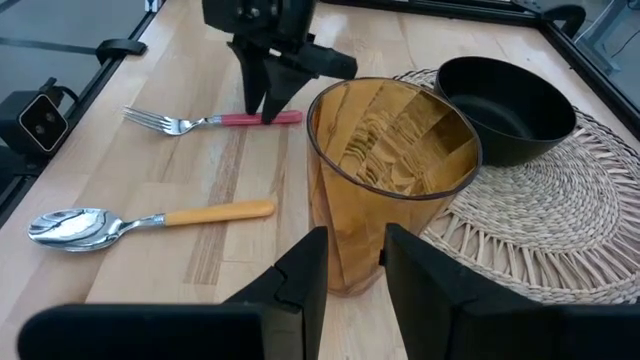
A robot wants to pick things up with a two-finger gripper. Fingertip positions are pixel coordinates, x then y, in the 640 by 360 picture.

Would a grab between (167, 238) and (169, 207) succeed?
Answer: Yes

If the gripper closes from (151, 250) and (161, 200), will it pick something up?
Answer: Yes

